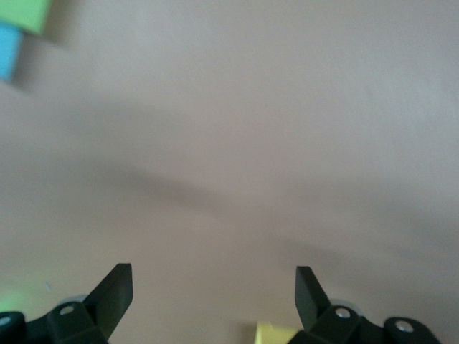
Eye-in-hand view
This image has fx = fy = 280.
1. Along the gripper's forward direction, how far do the fingertips have left to the green block at 26,14?
Approx. 139mm.
2. Sideways move to line up with the green block at 26,14, please.
201mm left.
3. Need the vertical delta between the gripper's pointing axis and the green block at 26,14 in end-effector coordinates.
216mm up.
